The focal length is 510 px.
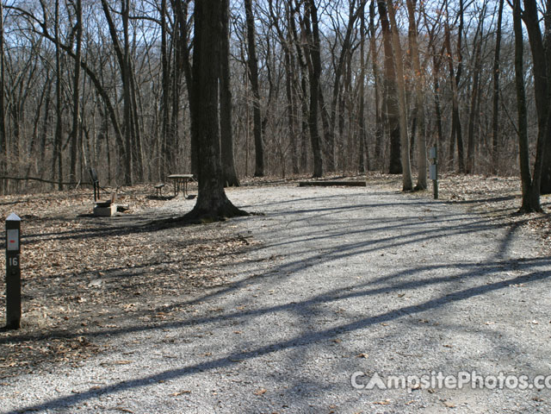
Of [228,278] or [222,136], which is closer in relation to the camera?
[228,278]

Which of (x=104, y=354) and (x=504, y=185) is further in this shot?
(x=504, y=185)

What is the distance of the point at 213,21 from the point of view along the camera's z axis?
1082 centimetres

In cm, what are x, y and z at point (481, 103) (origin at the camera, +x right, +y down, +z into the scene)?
(1461, -729, 3591)

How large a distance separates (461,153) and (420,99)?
421 inches

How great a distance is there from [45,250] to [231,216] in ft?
12.7

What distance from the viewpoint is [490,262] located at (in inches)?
264

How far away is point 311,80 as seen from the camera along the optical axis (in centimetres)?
2353

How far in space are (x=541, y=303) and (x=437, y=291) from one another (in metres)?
1.01

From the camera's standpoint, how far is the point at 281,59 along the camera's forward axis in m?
33.4

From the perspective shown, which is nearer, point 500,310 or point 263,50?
point 500,310

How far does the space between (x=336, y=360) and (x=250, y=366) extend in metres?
0.63

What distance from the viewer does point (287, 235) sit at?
9193 millimetres

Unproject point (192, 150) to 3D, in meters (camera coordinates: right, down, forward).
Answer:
(-3.51, -2.38, 21.70)

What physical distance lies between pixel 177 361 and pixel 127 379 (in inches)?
16.4

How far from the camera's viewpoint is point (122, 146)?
25766 millimetres

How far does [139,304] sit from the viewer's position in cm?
562

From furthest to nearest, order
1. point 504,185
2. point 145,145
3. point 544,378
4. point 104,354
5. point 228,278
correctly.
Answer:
1. point 145,145
2. point 504,185
3. point 228,278
4. point 104,354
5. point 544,378

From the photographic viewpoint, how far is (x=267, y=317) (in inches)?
192

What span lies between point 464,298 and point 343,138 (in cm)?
2680

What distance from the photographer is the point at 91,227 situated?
1107 cm

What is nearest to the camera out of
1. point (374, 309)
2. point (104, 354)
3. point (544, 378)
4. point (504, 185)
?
point (544, 378)

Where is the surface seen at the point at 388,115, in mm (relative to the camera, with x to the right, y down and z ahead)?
(4739, -3837, 21300)
